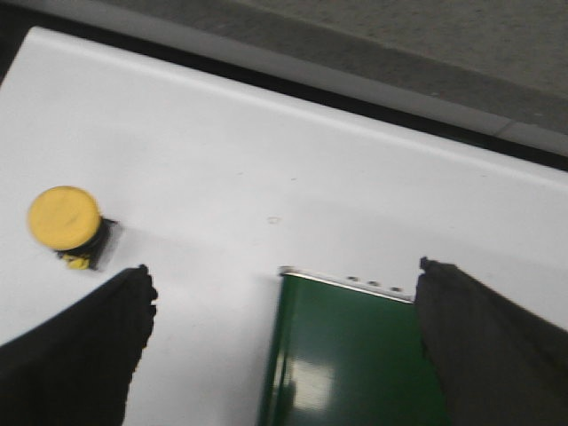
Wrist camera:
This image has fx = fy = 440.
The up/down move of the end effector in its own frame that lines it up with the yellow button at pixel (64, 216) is 2.7 centimeters down.
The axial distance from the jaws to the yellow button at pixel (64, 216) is 13.2 centimeters.
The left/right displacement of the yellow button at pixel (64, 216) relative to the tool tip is 12.2 centimeters left.
